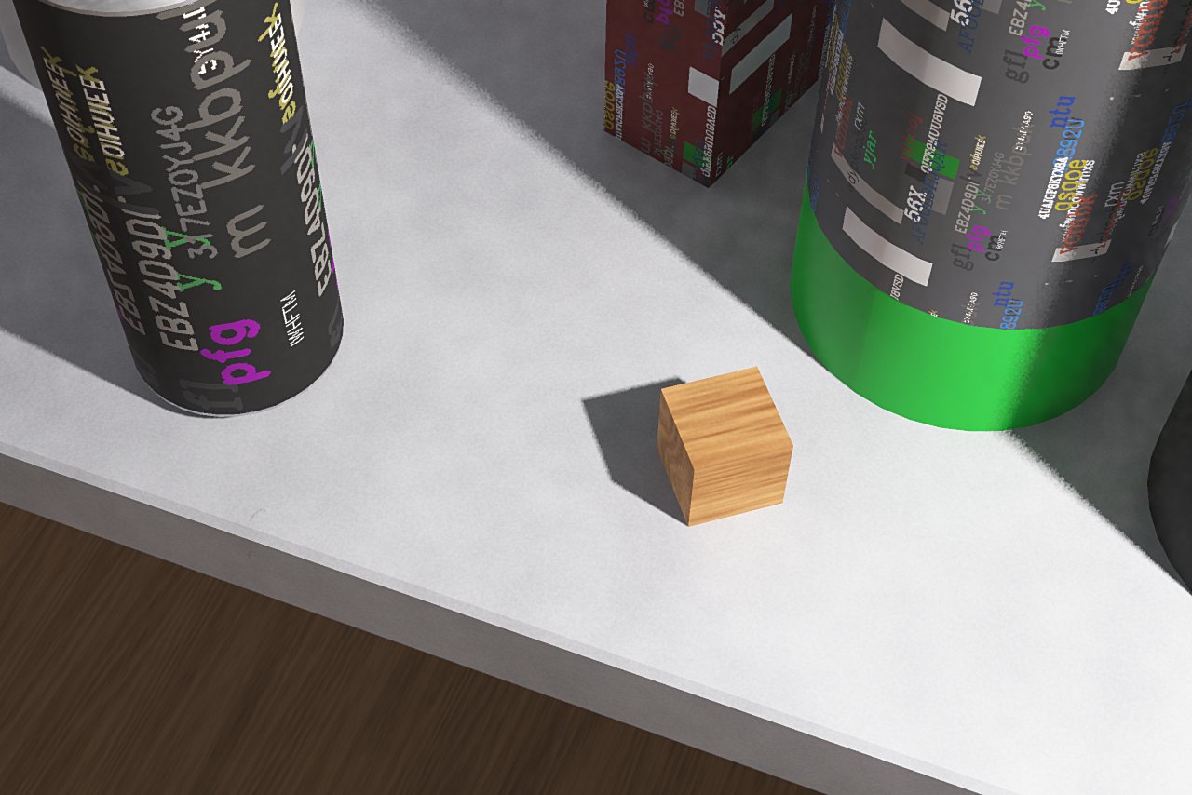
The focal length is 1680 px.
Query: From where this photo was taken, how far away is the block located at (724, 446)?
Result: 15.0 in
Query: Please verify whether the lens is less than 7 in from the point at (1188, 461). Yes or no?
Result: no
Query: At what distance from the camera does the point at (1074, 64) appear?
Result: 12.5 in
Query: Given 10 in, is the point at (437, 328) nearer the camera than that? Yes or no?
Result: no
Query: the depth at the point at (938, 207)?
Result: 14.1 in
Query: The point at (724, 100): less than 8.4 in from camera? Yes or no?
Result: no
